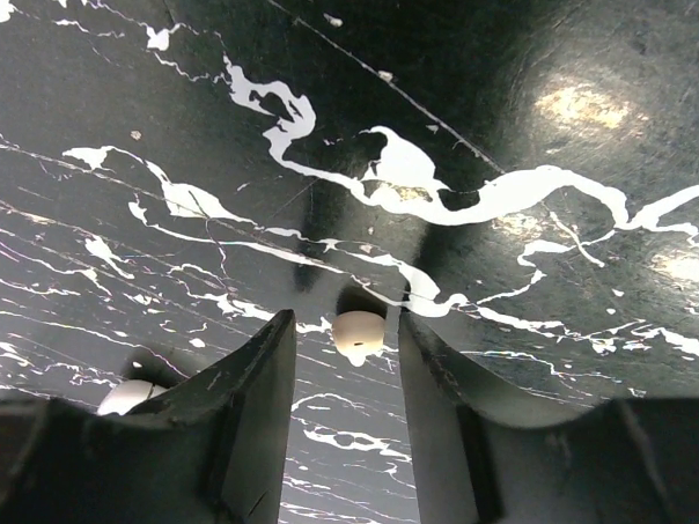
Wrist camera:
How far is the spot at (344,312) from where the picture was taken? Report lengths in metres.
0.155 metres
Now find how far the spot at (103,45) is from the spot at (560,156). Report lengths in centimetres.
10.4 centimetres
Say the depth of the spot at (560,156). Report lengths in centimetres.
9.9 centimetres
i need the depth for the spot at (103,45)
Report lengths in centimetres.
9.9 centimetres
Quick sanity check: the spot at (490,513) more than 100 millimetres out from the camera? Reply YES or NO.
NO
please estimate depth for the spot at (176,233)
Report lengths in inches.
5.5 inches
